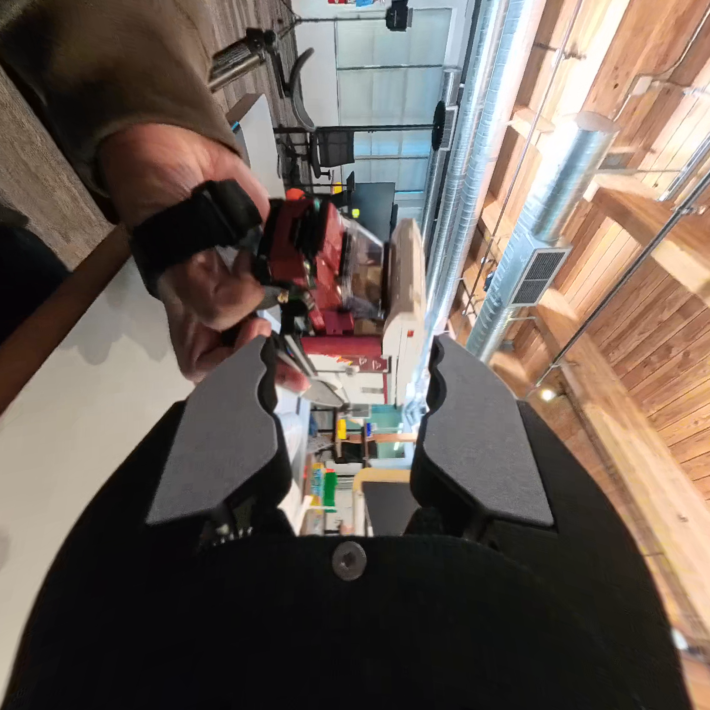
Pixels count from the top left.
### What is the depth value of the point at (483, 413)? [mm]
84 mm or so.

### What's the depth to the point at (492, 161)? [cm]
423.6 cm from the camera.

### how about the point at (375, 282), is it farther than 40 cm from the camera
no

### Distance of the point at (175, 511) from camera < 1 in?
no

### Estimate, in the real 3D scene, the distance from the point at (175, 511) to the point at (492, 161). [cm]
About 539.9 cm.

